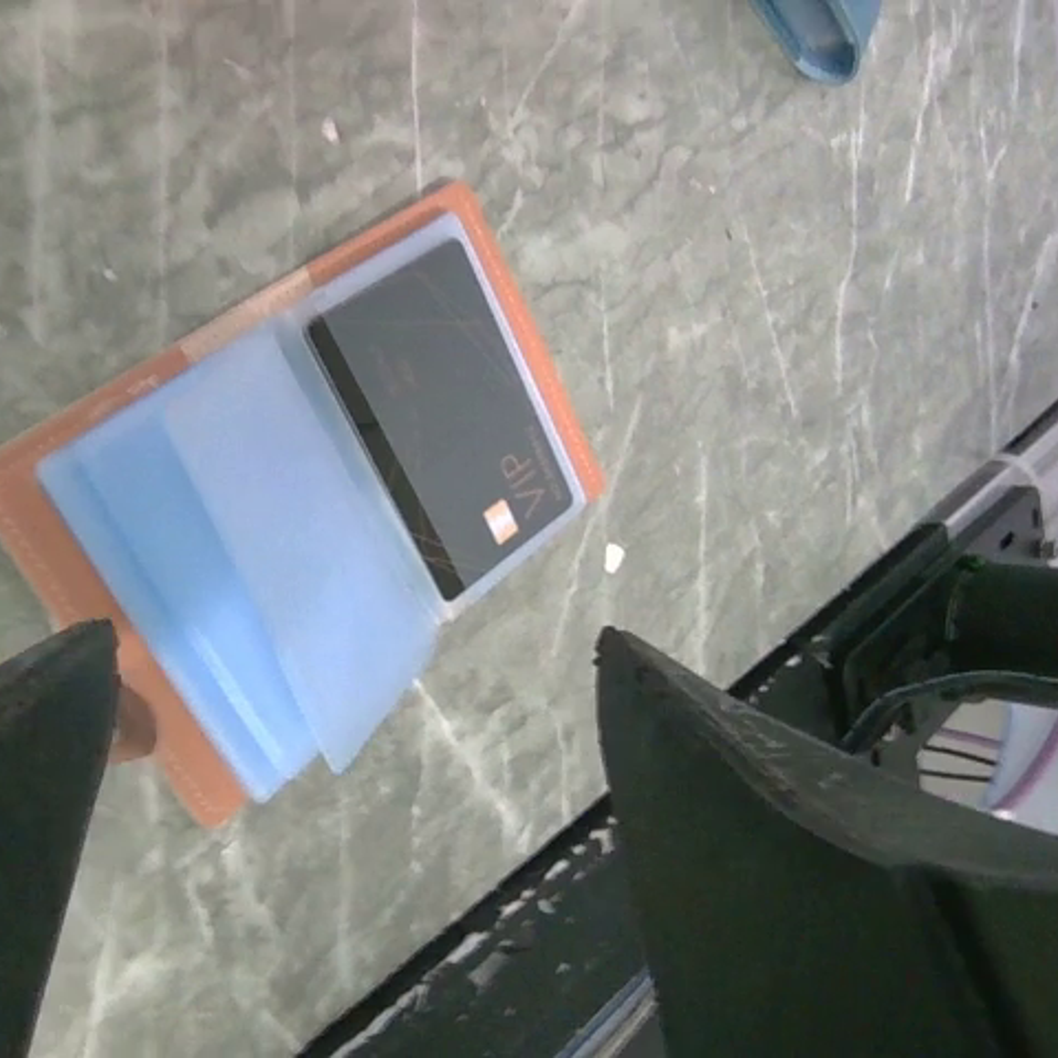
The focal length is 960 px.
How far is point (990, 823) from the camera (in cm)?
7.7
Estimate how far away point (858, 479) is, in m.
0.41
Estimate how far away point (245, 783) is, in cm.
22.6
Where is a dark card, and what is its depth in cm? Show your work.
Position in the image: (417, 362)
Opposite edges: (379, 282), (519, 548)
Size in the image = √((519 - 379)² + (548 - 282)²) = 301 px
True size ≈ 8.4 cm
Distance = focal length × true size / size in the image = 960 × 8.4 / 301 = 26.8 cm
